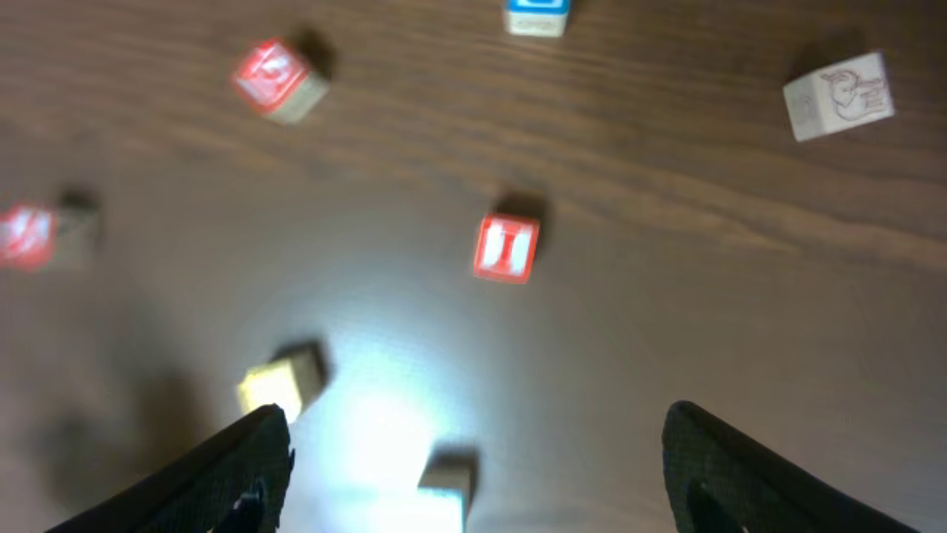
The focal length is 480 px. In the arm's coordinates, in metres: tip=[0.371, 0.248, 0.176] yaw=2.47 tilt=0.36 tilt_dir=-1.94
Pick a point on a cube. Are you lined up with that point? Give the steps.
Cube: pixel (508, 239)
Going straight down, the gripper lands at: (506, 294)
Gap right in the picture ≈ 0.001 m
Gap up in the picture ≈ 0.034 m
Picture right, in the arm's axes = (cos(yaw), sin(yaw)) = (cos(2.47), sin(2.47)) = (-0.783, 0.622)
Picture up, in the arm's axes = (-sin(yaw), cos(yaw)) = (-0.622, -0.783)
Move = gap right × picture right + gap up × picture up = 0.001 × (-0.783, 0.622) + 0.034 × (-0.622, -0.783) = (-0.022, -0.026) m
Target = tip + move = (0.371, 0.248) + (-0.022, -0.026) = (0.349, 0.222) m
Distance to move = √((-0.022)² + (-0.026)²) = 0.034 m
Lined up (within 0.02 m)? 0.034 ≥ 0.02, so no
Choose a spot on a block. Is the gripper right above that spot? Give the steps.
Block: pixel (839, 96)
Going straight down, the gripper lands at: (506, 294)
Gap right in the picture ≈ 0.160 m
Gap up in the picture ≈ 0.104 m
Picture right, in the arm's axes = (cos(yaw), sin(yaw)) = (cos(2.47), sin(2.47)) = (-0.783, 0.622)
Picture up, in the arm's axes = (-sin(yaw), cos(yaw)) = (-0.622, -0.783)
Move = gap right × picture right + gap up × picture up = 0.160 × (-0.783, 0.622) + 0.104 × (-0.622, -0.783) = (-0.190, 0.018) m
Target = tip + move = (0.371, 0.248) + (-0.190, 0.018) = (0.181, 0.266) m
Distance to move = √((-0.190)² + 0.018²) = 0.191 m
Lined up (within 0.02 m)? 0.191 ≥ 0.02, so no
